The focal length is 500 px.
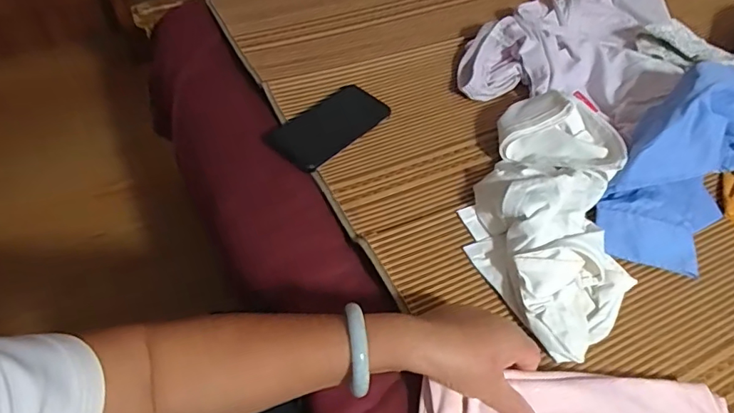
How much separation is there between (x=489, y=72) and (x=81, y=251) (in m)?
0.945

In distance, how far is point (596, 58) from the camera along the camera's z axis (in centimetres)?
74.2

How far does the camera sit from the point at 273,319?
16.09 inches

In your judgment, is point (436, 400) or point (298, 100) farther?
point (298, 100)

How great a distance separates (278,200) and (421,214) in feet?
0.562

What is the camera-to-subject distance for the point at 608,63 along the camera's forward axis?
738mm

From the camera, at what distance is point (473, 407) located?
0.425m

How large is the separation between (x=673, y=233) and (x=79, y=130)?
52.28 inches

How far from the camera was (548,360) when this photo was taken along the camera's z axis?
482 millimetres

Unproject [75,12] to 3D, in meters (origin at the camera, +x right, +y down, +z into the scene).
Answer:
(-0.844, -0.563, 1.449)

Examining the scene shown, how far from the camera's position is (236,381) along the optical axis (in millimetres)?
389

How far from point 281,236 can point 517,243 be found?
10.29 inches

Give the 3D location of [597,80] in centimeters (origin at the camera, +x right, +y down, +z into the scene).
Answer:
(33.5, -18.3, 72.8)

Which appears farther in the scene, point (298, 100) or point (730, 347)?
point (298, 100)

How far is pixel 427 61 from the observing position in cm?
76.6

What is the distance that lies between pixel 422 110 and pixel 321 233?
0.815 feet

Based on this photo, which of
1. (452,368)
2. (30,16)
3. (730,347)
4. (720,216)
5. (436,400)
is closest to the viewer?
(452,368)

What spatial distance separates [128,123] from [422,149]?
930 mm

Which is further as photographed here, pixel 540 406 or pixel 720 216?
pixel 720 216

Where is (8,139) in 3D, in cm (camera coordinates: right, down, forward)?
(-91.1, -16.9, 127.0)

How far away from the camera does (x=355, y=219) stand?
573 mm

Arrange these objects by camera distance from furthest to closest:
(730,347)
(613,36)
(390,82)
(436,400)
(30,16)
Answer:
(30,16)
(613,36)
(390,82)
(730,347)
(436,400)

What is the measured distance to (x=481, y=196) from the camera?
1.925ft
